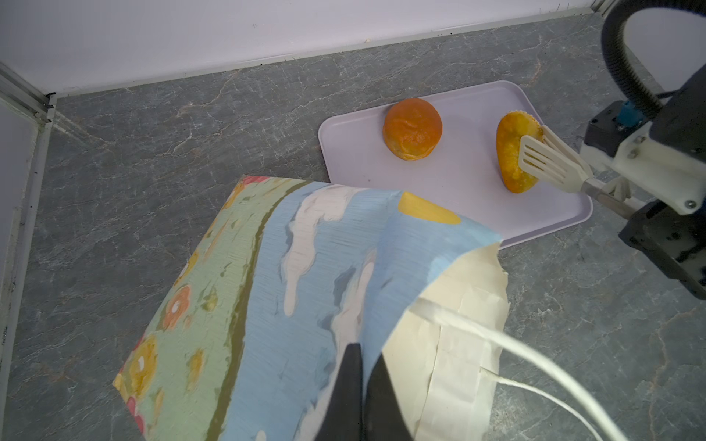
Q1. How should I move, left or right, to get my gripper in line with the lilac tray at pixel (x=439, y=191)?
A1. Right.

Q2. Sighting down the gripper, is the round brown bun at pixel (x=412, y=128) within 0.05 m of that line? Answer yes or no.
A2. No.

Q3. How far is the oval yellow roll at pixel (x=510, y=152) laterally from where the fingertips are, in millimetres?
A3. My estimate is 223 mm right.

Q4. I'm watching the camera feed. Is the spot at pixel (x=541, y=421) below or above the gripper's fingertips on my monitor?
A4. The spot at pixel (x=541, y=421) appears below the gripper's fingertips in the photo.

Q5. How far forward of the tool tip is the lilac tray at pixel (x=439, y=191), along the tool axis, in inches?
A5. Around 11.8 in to go.

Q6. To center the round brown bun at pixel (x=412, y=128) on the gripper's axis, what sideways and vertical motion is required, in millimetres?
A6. Shift 86 mm right and 32 mm up.

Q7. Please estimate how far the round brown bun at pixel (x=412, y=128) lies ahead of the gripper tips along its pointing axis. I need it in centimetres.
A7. 32.3 cm forward.

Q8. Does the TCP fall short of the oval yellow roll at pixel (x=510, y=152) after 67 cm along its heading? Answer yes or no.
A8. No.

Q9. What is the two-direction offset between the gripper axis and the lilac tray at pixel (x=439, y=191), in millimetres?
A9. Move the gripper 132 mm right and 51 mm down.

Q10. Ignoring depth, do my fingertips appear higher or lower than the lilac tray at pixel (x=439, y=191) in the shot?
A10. In the shot, the fingertips appear lower than the lilac tray at pixel (x=439, y=191).

